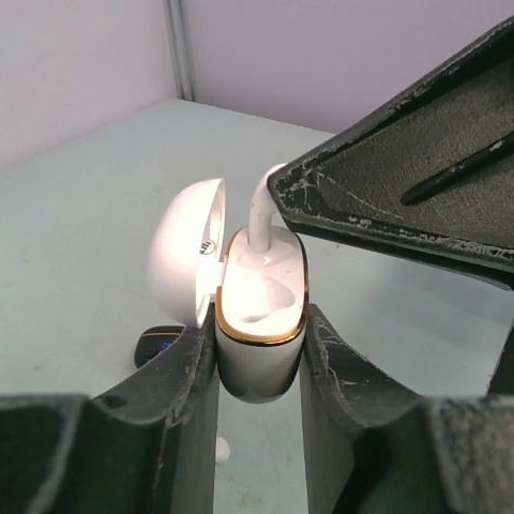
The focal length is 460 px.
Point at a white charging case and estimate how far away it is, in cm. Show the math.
Pixel: (255, 283)
Edge pixels: (171, 201), (298, 358)
Size in the image = √((298 − 171)² + (358 − 201)²) = 202 px
Actual size ≈ 4.9 cm
Depth = focal length × actual size / size in the image = 460 × 4.9 / 202 = 11.2 cm
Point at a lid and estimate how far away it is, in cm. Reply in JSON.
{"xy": [183, 262], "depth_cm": 10.0}
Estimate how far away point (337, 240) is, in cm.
12.8
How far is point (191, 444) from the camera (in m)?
0.076
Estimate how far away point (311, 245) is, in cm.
51.4
